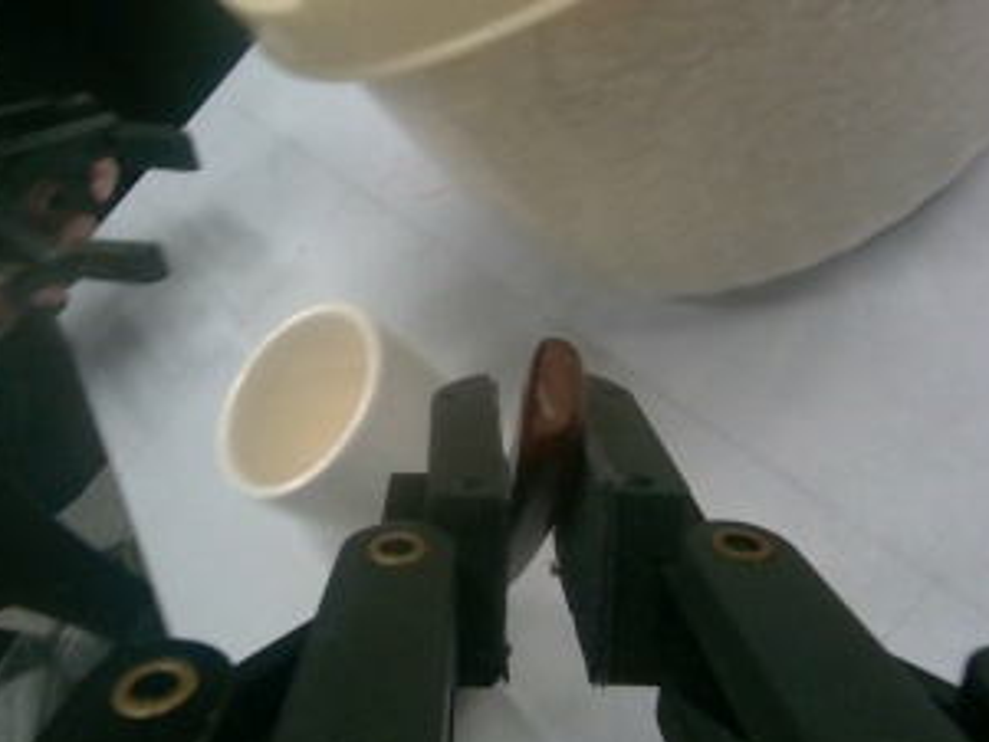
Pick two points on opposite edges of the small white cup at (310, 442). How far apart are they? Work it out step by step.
Actual size: about 5.7 cm
Edge pixels: (263, 499), (398, 341)
Apparent size = sqrt((398 - 263)^2 + (499 - 341)^2) = 208 px
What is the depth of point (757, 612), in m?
0.060
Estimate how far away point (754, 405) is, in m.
0.202
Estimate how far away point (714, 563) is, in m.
0.067
